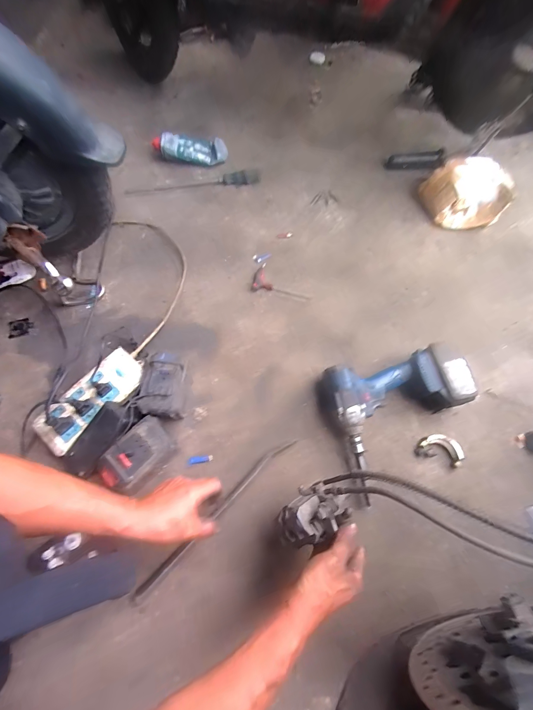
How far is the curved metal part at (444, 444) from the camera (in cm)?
53.9
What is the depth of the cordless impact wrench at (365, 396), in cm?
53.4
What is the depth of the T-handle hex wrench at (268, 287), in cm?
67.6
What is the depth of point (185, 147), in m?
0.78
